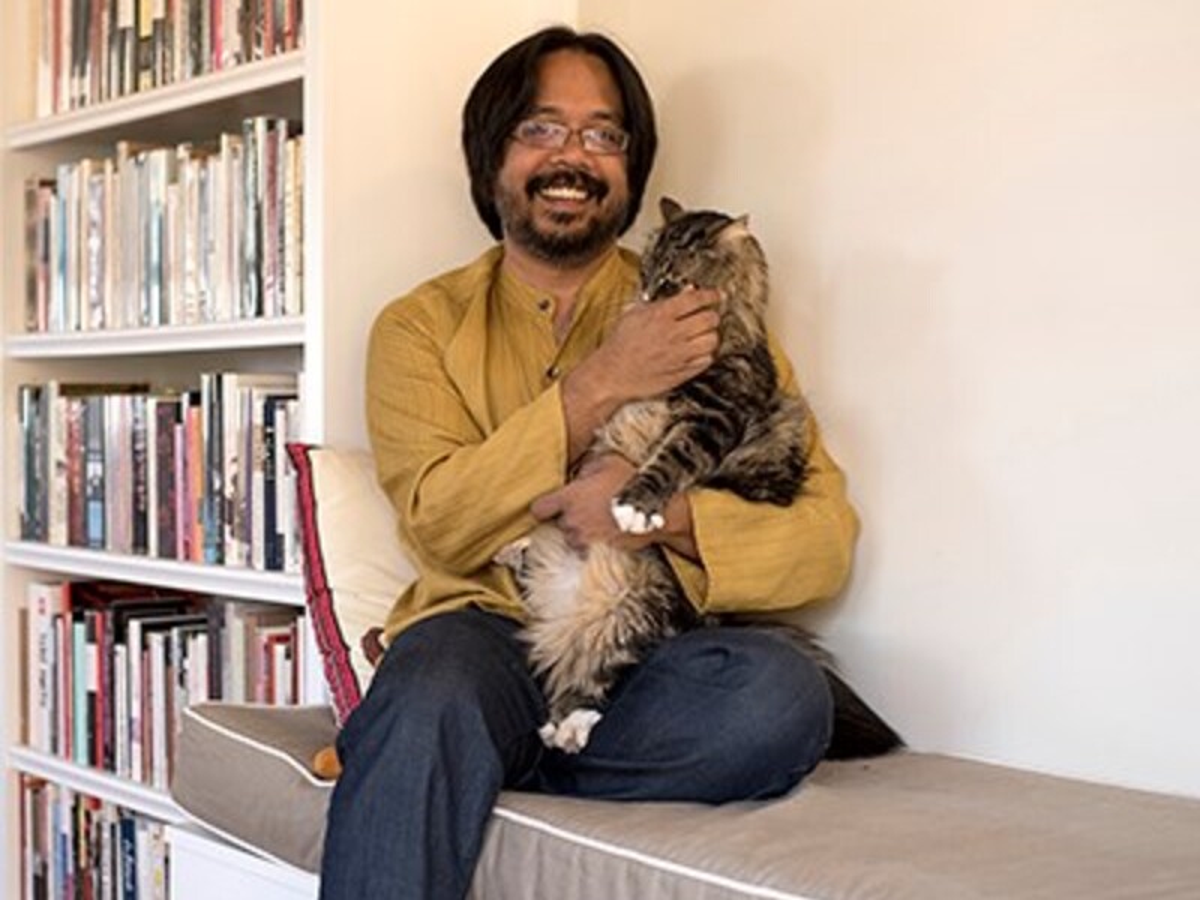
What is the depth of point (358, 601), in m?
1.993
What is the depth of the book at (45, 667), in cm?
268.6
